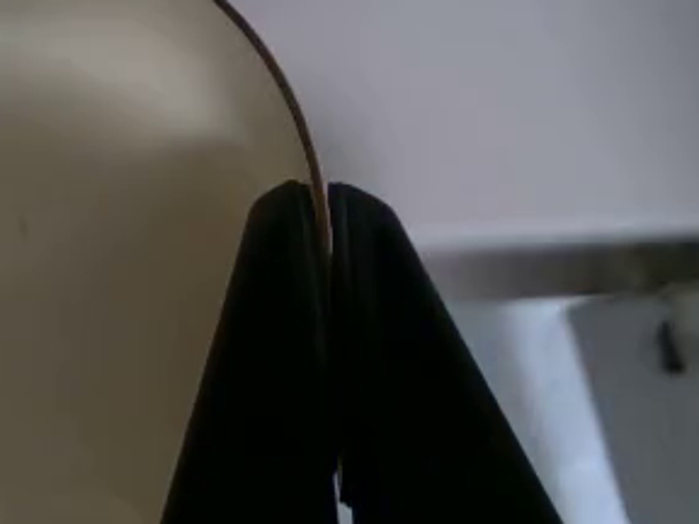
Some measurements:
the point at (195, 107) depth from viewpoint:
15 cm
the point at (57, 188) camera distance:
15 cm
the point at (76, 437) camera distance:
15 cm
depth at the point at (180, 25):
14 cm
est. distance the point at (132, 238) to the point at (372, 112):
6 cm
the point at (132, 238) depth (from camera):
15 cm
